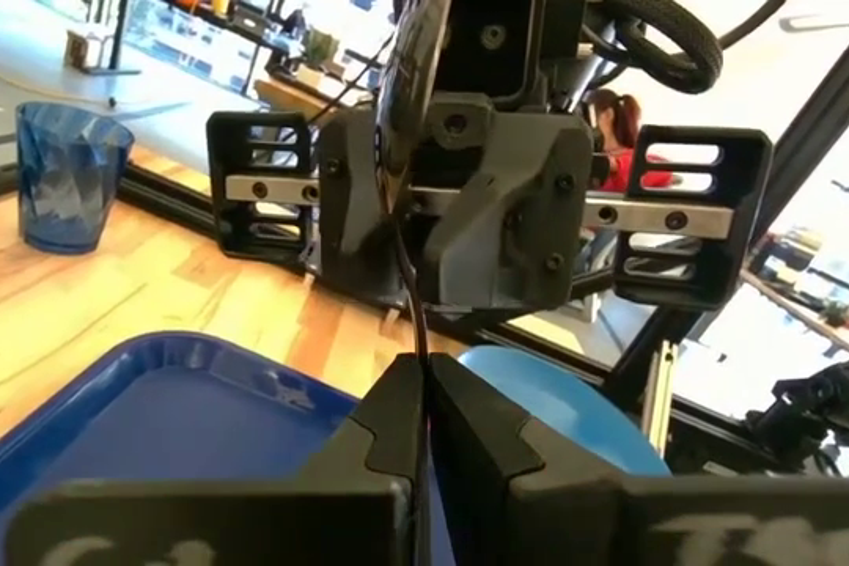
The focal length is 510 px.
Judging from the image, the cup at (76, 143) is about 5.0 inches long.
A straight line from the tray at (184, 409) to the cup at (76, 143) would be 9.3 inches long.
